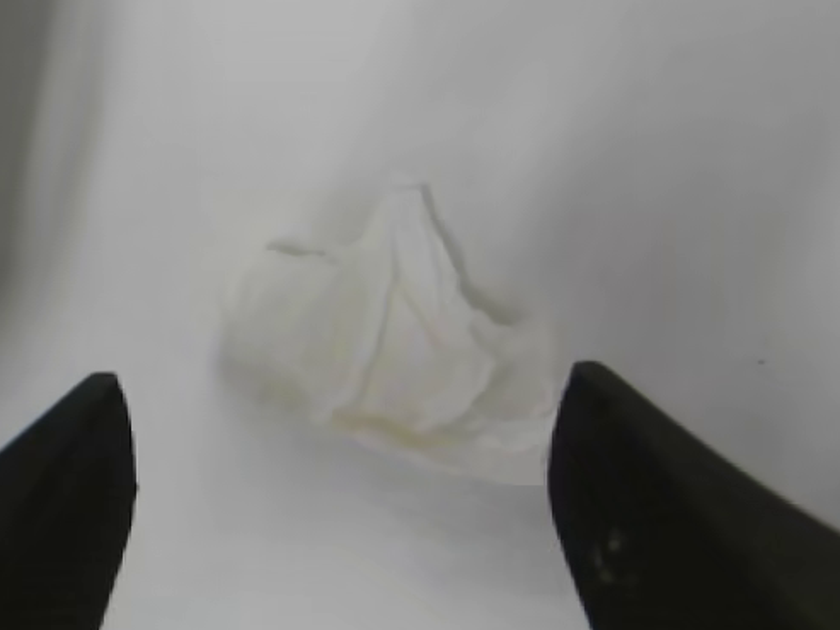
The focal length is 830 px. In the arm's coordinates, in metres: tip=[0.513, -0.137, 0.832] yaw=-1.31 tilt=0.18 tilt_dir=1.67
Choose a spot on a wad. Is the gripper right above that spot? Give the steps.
Wad: pixel (394, 337)
Where the gripper would land: (380, 304)
Error right in the image ≈ 0.002 m
Error up in the image ≈ -0.007 m
Image right, in the arm's axes = (cos(yaw), sin(yaw)) = (cos(-1.31), sin(-1.31)) = (0.258, -0.966)
Image up, in the arm's axes = (-sin(yaw), cos(yaw)) = (0.966, 0.258)
Move = error right * image right + error up * image up = 0.002 * (0.258, -0.966) + (-0.007) * (0.966, 0.258) = (-0.006, -0.004) m
Goal = tip + move = (0.513, -0.137) + (-0.006, -0.004) = (0.507, -0.141) m
Length of the move = sqrt((-0.006)^2 + (-0.004)^2) = 0.007 m
Lined up (within 0.02 m)? 0.007 < 0.02, so yes
